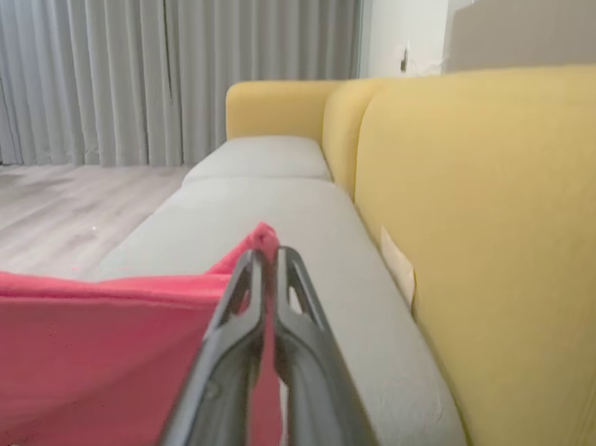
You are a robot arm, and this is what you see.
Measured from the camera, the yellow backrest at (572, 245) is 349 millimeters away.
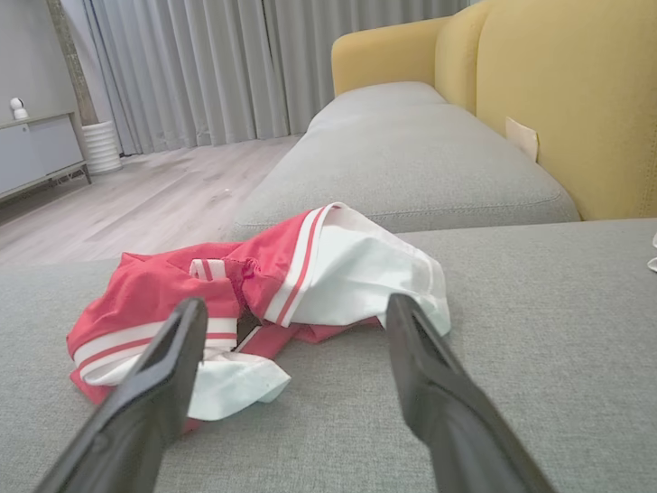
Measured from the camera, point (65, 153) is 2822 millimeters away.
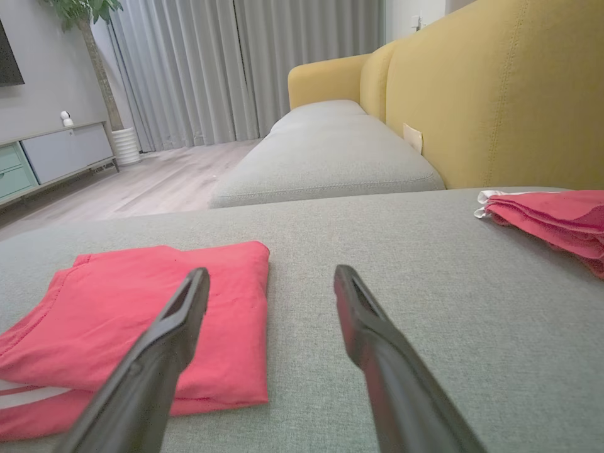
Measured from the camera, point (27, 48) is 2369 millimeters away.
